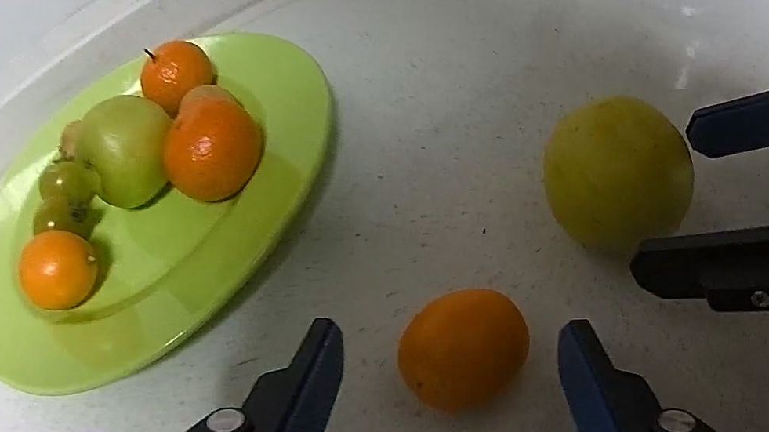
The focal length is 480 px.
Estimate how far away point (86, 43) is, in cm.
24.7
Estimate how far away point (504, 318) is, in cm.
12.3
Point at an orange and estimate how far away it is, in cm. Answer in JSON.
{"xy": [460, 349], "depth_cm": 11.6}
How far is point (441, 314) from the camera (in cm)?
12.2
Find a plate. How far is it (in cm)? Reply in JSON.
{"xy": [259, 249], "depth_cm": 14.9}
